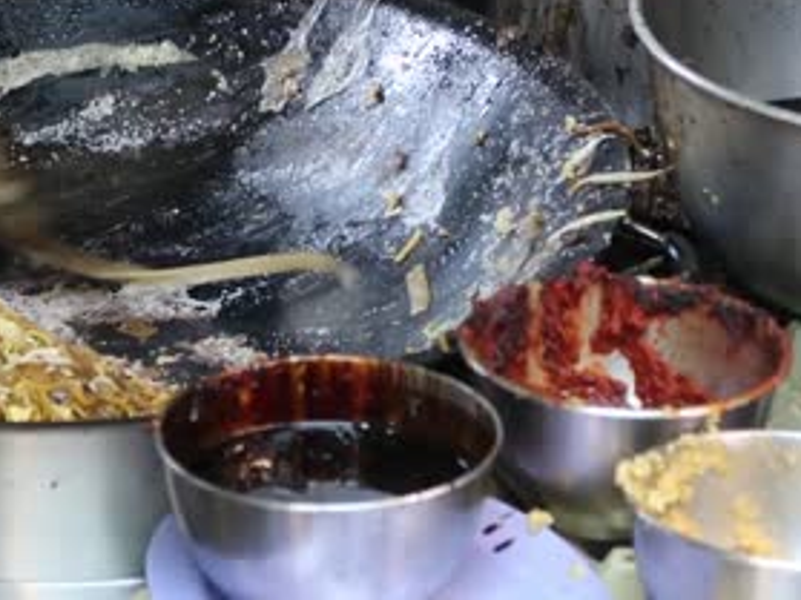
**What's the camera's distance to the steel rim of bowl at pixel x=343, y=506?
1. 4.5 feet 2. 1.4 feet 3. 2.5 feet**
1. 4.5 feet

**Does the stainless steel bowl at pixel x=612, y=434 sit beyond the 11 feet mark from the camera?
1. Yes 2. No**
2. No

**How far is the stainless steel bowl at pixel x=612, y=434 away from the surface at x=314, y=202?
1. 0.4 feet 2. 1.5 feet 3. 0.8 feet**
2. 1.5 feet

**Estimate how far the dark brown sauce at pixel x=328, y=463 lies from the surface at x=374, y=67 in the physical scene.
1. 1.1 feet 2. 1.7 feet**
2. 1.7 feet

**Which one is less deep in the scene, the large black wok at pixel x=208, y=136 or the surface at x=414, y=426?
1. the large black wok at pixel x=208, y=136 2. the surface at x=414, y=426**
2. the surface at x=414, y=426

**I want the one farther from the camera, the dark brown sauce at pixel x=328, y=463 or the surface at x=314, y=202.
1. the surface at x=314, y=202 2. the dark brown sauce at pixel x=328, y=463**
1. the surface at x=314, y=202

